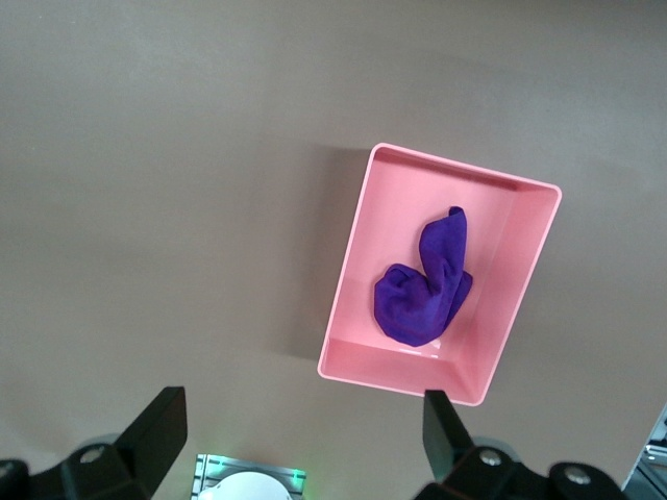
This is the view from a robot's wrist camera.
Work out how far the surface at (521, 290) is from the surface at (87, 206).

Straight line: 62.0 centimetres.

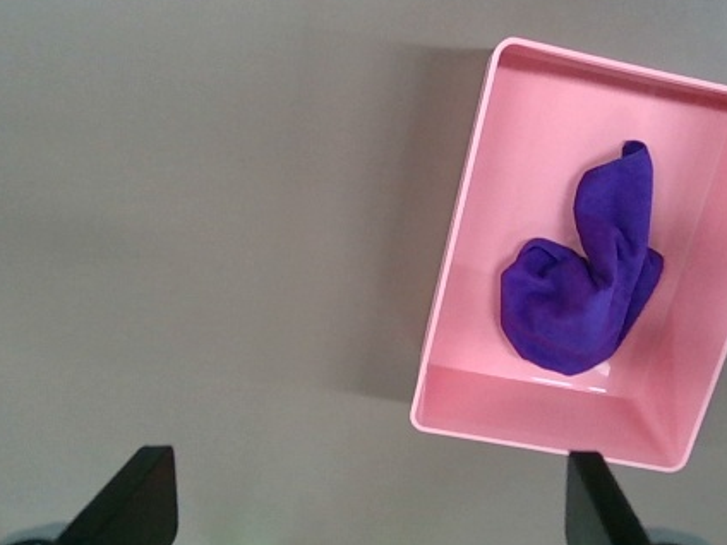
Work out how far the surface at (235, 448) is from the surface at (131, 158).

Straight line: 30.4 centimetres.

